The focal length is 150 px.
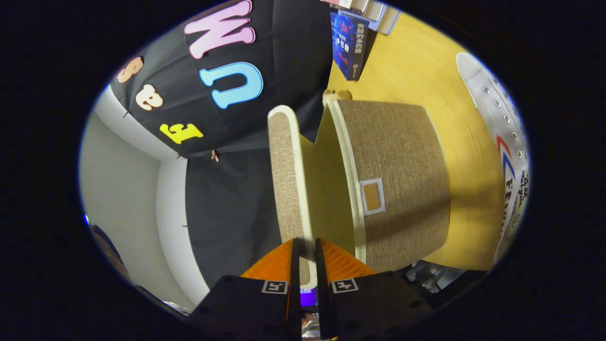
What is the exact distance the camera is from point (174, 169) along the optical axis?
118.3 cm

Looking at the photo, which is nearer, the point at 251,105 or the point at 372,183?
the point at 372,183

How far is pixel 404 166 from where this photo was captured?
6.19 inches

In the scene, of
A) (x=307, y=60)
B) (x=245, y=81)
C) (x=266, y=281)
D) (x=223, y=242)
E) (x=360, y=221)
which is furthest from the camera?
(x=223, y=242)

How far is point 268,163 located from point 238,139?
353mm

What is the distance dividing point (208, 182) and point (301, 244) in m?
1.32

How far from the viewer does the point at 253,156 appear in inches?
47.22

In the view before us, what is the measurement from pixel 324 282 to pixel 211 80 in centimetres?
94.4

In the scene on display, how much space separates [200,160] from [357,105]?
1490 millimetres

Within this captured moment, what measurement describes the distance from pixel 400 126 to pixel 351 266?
189mm

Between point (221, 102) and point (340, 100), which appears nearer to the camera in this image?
point (340, 100)

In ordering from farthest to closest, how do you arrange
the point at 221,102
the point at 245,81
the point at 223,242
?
the point at 223,242
the point at 221,102
the point at 245,81

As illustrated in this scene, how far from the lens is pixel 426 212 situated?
15.1cm

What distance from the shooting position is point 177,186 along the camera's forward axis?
113.7 centimetres

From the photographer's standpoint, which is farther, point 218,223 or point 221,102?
point 218,223

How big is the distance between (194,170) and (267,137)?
794mm

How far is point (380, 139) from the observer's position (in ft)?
0.53

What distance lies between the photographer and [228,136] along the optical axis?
3.609 feet

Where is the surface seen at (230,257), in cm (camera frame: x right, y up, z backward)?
(-61.1, -73.8, -97.0)

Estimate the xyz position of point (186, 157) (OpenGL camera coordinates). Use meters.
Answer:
(-1.213, 0.228, -1.214)

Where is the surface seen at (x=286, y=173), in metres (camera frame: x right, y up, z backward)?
(-0.021, 0.004, -0.156)

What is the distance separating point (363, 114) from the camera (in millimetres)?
164

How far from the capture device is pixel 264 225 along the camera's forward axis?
3.457 feet
